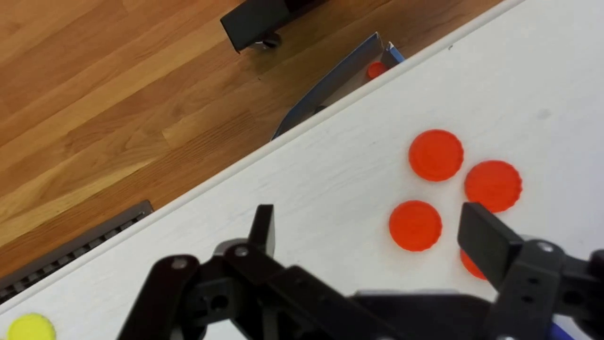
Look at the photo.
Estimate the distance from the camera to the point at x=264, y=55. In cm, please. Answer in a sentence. I'd say 84 cm.
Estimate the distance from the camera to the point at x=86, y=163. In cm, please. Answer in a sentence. I'd say 92 cm.
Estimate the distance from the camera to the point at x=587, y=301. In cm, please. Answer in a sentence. I'd say 11 cm.
